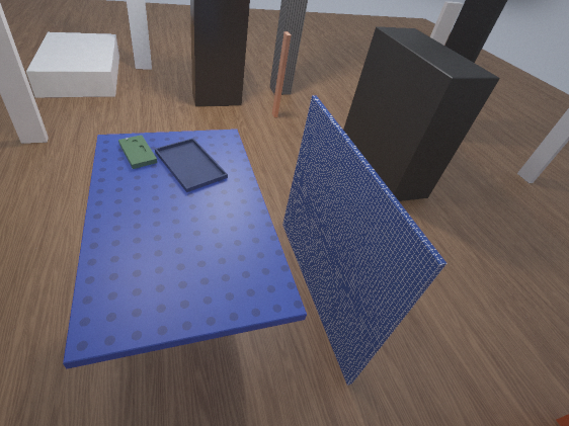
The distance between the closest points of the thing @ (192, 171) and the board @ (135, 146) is 0.5 inches.
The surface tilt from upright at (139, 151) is 85°.
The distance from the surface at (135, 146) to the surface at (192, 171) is 9.1 inches.
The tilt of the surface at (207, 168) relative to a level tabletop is 0°.
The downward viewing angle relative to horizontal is 44°.
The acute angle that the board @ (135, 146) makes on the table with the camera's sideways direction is 55°.
